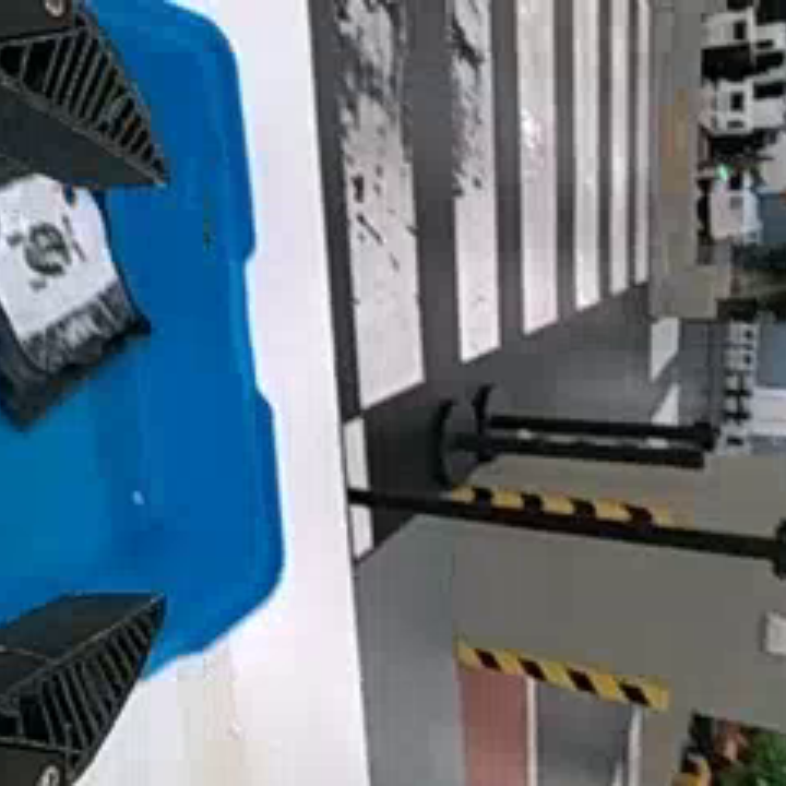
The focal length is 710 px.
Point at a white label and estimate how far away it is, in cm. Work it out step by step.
Pixel: (50, 270)
Edges: (17, 180), (72, 310)
Size in pixels = √((72 - 17)² + (310 - 180)²) = 141 px
True size ≈ 6.1 cm
Depth = focal length × true size / size in pixels = 710 × 6.1 / 141 = 30.7 cm
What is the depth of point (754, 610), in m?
2.252
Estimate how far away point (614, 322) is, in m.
5.139
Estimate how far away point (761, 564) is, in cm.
221.3
